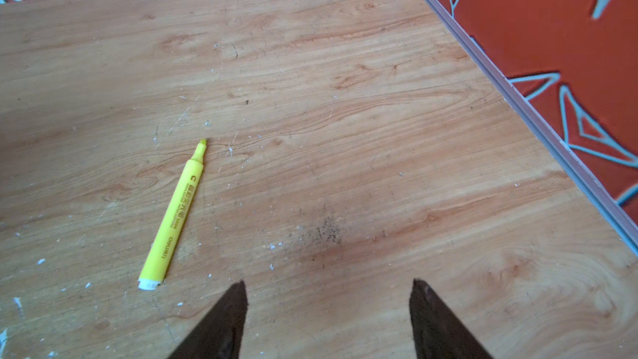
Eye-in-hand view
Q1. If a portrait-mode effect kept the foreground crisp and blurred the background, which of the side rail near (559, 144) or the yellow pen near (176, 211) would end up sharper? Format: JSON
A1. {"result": "the yellow pen"}

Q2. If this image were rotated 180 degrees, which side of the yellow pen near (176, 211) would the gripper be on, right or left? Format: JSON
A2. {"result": "left"}

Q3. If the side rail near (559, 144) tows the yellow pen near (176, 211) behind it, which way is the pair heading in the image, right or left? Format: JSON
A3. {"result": "right"}

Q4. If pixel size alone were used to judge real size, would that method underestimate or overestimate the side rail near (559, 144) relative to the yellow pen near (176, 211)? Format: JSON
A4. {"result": "underestimate"}

